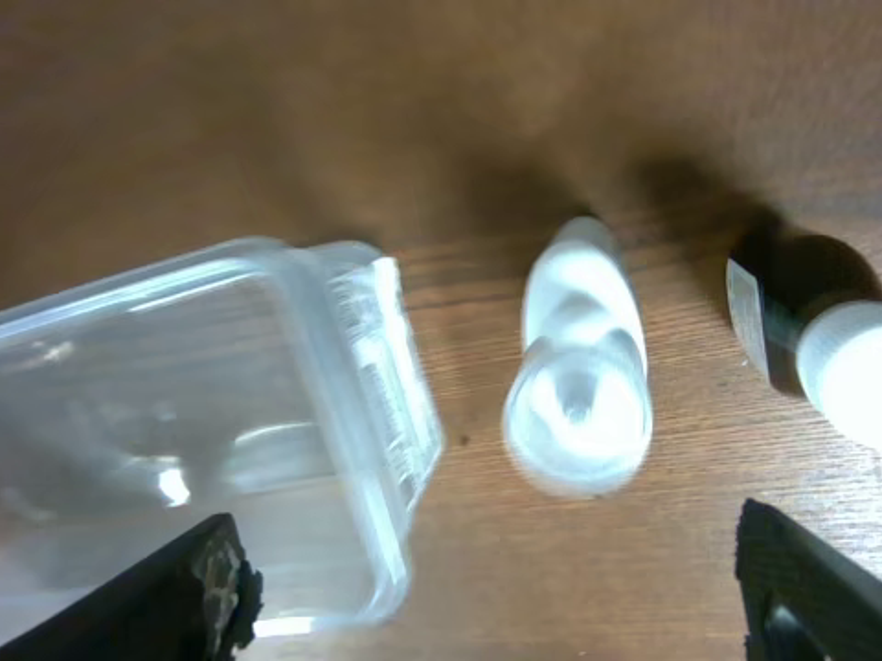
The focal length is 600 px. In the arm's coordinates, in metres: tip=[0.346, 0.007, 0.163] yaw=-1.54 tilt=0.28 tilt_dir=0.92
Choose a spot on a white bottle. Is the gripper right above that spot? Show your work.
White bottle: pixel (577, 421)
Spot straight below the gripper: (554, 312)
Error right in the image ~ 0.015 m
Error up in the image ~ -0.003 m
Image right, in the arm's axes = (cos(yaw), sin(yaw)) = (cos(-1.54), sin(-1.54)) = (0.031, -1.000)
Image up, in the arm's axes = (-sin(yaw), cos(yaw)) = (1.000, 0.031)
Move = error right * image right + error up * image up = 0.015 * (0.031, -1.000) + (-0.003) * (1.000, 0.031) = (-0.003, -0.015) m
Goal = tip + move = (0.346, 0.007) + (-0.003, -0.015) = (0.343, -0.008) m
Length of the move = sqrt((-0.003)**2 + (-0.015)**2) = 0.015 m
Lined up (within 0.02 m)? 0.015 < 0.02, so yes
